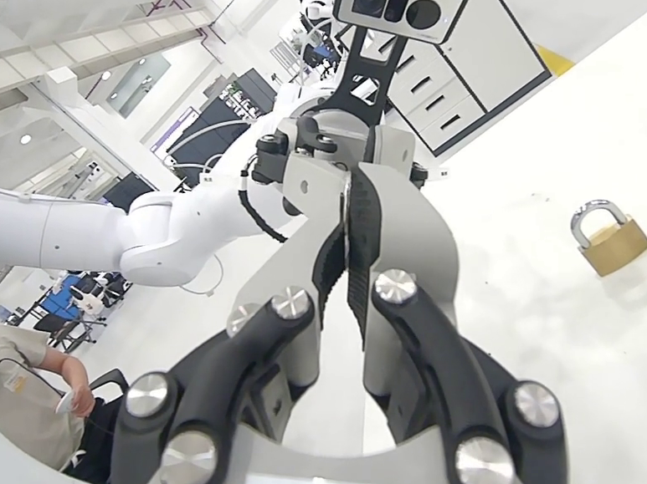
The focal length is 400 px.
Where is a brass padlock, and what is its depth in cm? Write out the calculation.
Pixel: (616, 244)
Endpoints: (581, 251), (628, 218)
Apparent span = √((628 − 581)² + (251 − 218)²) = 57 px
Actual span ≈ 4.0 cm
Depth = focal length × actual span ÷ apparent span = 400 × 4.0 ÷ 57 = 28.1 cm
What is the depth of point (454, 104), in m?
2.363
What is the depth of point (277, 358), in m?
0.079
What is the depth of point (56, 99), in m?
4.555
